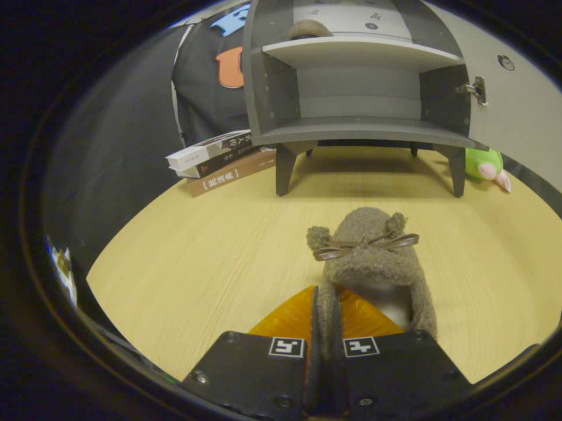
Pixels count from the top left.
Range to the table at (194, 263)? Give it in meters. 0.244
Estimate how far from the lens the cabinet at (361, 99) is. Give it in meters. 0.387
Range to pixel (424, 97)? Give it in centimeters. 30.2
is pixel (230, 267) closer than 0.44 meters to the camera Yes.
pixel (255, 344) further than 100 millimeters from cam No.
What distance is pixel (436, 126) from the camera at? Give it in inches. 9.9
